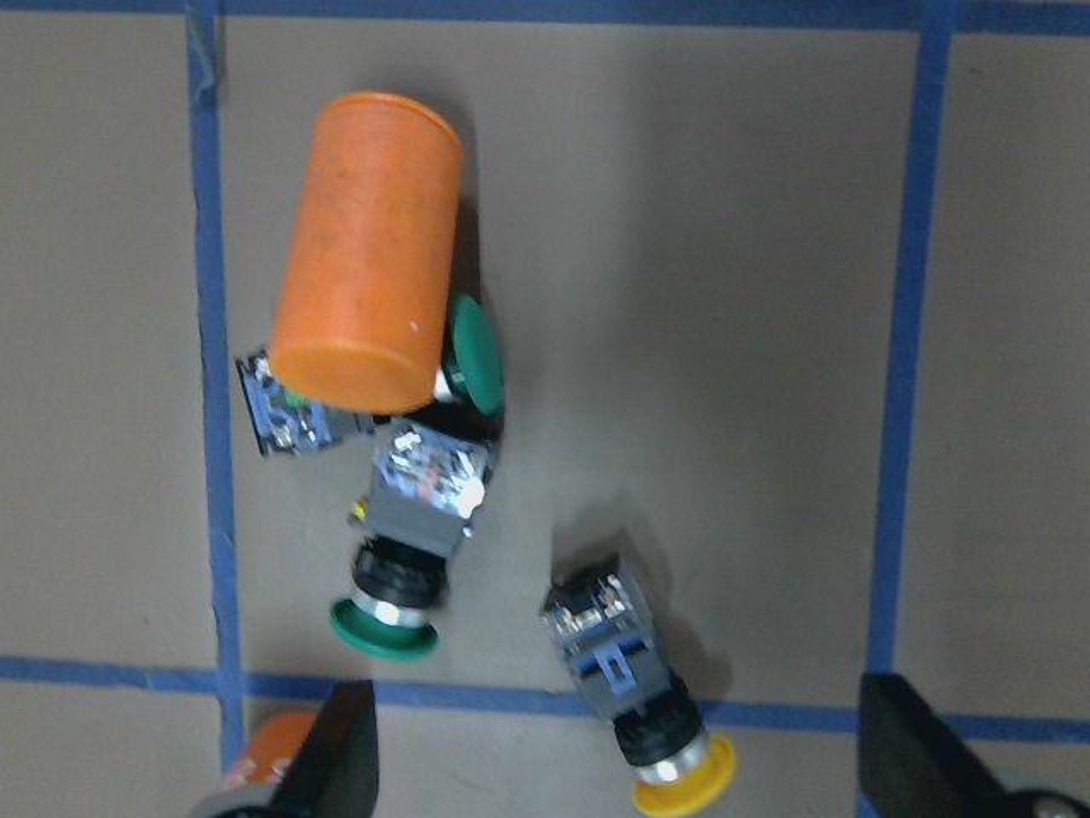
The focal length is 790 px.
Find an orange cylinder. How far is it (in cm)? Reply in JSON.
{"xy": [361, 314], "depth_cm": 20.6}
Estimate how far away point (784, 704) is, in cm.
29.2
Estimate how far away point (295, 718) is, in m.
0.298
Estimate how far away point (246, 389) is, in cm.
25.4
